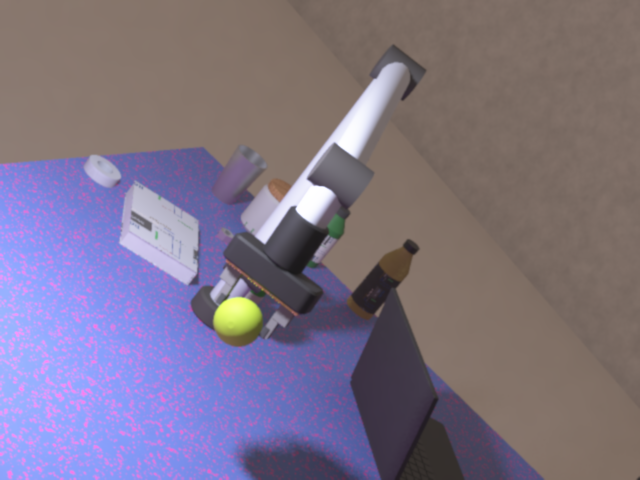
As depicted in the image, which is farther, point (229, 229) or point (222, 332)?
point (229, 229)

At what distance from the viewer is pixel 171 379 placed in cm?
246.5

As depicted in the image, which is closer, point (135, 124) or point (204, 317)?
point (204, 317)

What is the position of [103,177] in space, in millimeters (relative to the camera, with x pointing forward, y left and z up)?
(2841, 366, 106)

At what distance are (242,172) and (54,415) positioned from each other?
1009mm

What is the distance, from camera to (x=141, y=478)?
2198 millimetres

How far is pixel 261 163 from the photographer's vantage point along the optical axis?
3153 millimetres

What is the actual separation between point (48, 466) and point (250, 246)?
0.402 m

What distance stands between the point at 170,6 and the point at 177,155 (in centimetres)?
343.5

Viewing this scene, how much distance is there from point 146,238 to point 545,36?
436.2cm

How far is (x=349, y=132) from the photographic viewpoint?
233.2 cm

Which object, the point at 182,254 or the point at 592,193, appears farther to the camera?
the point at 592,193

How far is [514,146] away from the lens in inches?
269.58

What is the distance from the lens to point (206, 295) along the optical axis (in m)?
2.682

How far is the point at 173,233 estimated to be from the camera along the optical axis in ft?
9.206

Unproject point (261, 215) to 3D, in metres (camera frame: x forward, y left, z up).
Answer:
(3.083, 0.107, 0.045)

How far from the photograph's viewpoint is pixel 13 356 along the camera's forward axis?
7.324ft

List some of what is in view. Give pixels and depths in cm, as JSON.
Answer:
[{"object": "book", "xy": [160, 233], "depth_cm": 277.2}, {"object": "bottle", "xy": [382, 280], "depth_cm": 310.0}]
